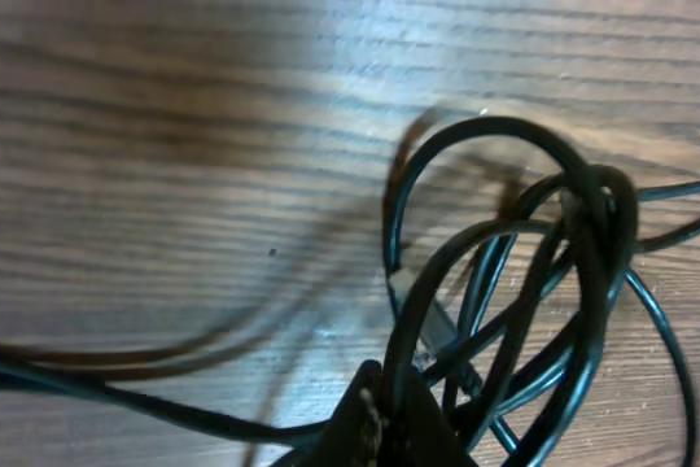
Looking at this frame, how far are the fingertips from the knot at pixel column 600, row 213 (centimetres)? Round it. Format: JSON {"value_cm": 7}
